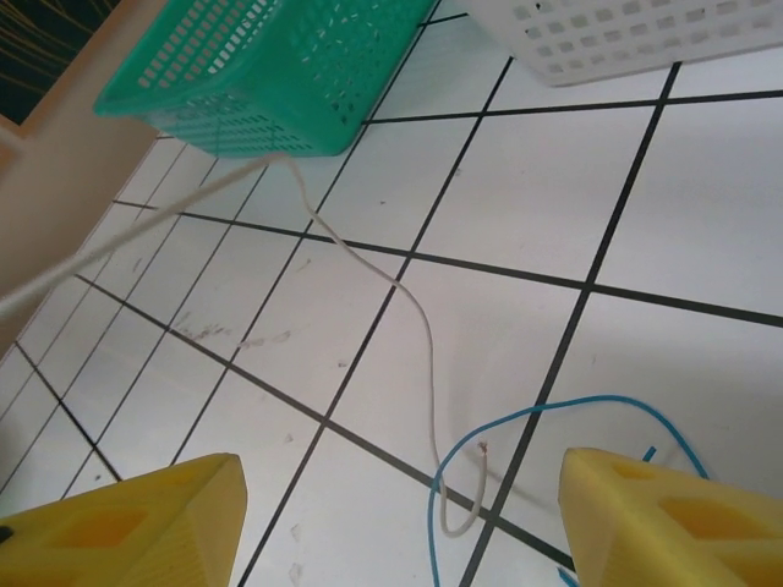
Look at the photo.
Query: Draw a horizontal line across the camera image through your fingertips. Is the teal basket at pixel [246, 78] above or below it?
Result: above
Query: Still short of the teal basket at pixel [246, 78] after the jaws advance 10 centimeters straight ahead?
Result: yes
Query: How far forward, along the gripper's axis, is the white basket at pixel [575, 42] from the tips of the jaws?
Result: around 18.3 centimeters
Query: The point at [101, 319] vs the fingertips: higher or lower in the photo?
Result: higher
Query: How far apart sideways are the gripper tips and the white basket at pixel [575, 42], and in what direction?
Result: right by 8.2 centimeters
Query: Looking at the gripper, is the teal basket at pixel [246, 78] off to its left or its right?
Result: left
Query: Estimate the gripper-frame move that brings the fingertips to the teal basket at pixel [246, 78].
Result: left by 8.3 centimeters, then up by 6.3 centimeters, then forward by 22.4 centimeters
